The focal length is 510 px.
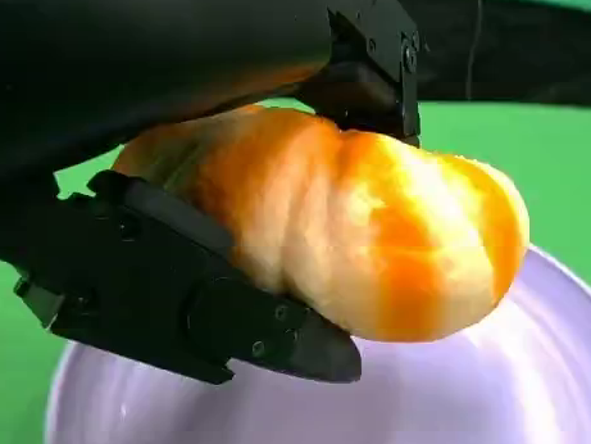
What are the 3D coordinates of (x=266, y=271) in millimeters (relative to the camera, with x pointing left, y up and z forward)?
(6, -10, 104)

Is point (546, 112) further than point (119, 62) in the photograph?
Yes

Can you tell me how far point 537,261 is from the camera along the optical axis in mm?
207

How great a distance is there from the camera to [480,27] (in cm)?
68.8

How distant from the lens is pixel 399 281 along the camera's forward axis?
10.0cm

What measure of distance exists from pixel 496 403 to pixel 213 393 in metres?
0.100

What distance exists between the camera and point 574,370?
0.584 ft

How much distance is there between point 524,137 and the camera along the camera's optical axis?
38.2 centimetres

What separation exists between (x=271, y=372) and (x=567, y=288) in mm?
121

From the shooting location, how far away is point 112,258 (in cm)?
8.3

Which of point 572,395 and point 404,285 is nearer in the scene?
point 404,285

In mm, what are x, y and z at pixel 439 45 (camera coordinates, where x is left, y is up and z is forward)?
(-209, 259, 714)

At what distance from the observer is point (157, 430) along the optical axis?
172 millimetres

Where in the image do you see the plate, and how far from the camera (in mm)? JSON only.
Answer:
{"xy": [554, 424], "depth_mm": 165}

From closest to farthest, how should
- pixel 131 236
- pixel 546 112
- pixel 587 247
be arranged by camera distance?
1. pixel 131 236
2. pixel 587 247
3. pixel 546 112

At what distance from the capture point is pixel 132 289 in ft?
0.282

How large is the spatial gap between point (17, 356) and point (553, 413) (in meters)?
0.199

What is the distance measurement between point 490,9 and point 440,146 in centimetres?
42.3
